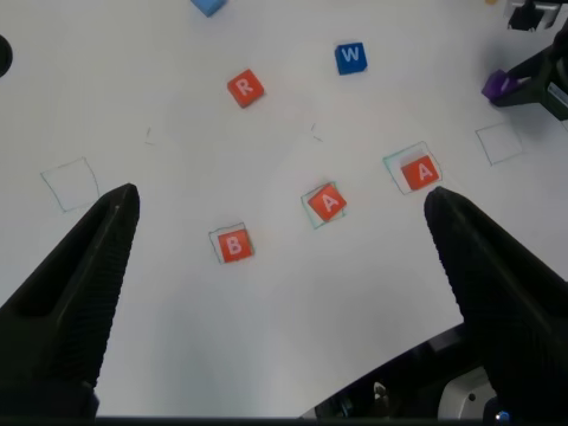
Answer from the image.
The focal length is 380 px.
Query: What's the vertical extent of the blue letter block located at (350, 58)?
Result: 1.8 centimetres
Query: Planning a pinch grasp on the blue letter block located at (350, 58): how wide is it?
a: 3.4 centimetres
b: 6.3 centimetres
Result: a
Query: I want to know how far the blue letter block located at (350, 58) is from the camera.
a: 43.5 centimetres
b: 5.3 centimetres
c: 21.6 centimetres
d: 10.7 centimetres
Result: a
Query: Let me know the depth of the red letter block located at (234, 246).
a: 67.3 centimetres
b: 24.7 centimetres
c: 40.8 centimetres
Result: c
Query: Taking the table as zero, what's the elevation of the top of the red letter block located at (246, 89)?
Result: 1.7 centimetres
